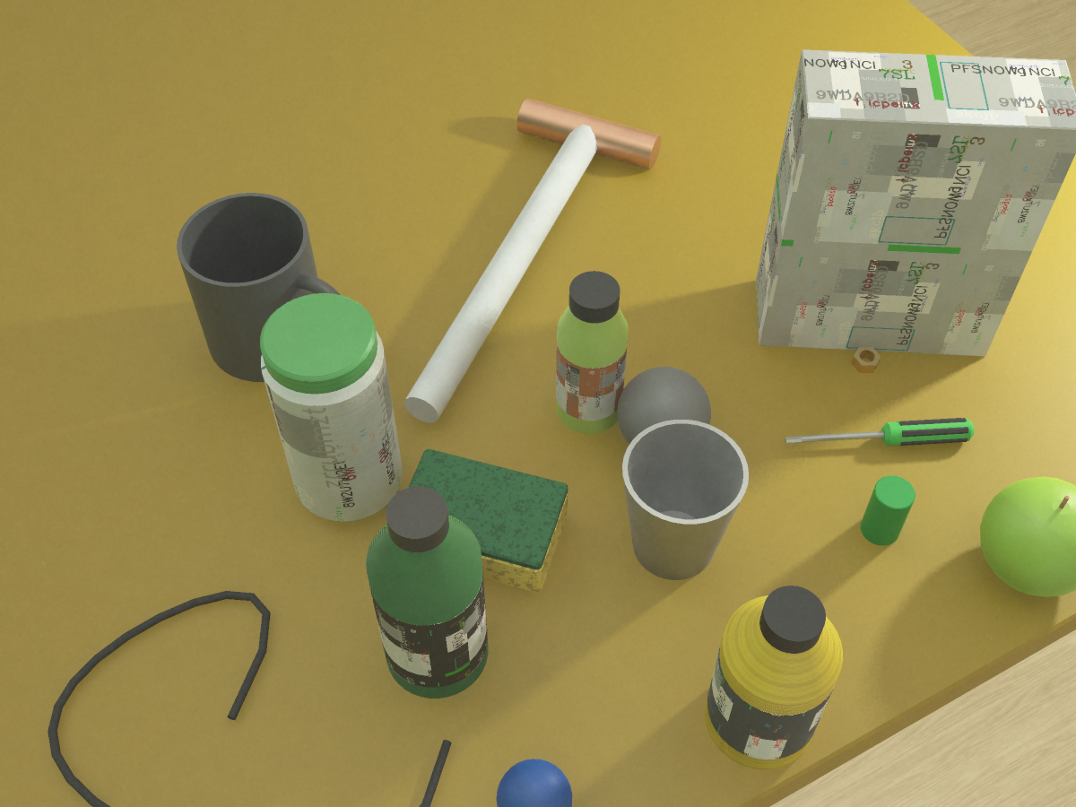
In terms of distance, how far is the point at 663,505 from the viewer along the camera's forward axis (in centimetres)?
78.1

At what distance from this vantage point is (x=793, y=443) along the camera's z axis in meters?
0.821

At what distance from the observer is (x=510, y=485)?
2.497ft

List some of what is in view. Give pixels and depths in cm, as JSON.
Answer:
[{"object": "bottle", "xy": [429, 595], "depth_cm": 62.8}, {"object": "nut", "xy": [868, 355], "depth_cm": 86.1}]

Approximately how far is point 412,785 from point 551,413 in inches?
10.33

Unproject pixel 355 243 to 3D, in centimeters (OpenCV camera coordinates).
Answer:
(-13.4, -11.8, 93.0)

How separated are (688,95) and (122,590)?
58.6cm

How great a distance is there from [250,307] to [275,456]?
0.098m

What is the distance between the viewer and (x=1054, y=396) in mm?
844

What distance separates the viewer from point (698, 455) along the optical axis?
745 millimetres

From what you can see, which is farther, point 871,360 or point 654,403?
point 871,360

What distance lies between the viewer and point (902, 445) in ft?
2.664

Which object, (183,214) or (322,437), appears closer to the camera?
(322,437)

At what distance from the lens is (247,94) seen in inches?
40.60

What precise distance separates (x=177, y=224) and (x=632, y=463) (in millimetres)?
423

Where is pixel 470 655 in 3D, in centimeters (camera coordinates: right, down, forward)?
(-3.7, 13.8, 69.2)

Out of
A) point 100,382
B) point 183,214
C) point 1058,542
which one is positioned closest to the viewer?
point 1058,542

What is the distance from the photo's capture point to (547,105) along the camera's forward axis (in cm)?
98.3
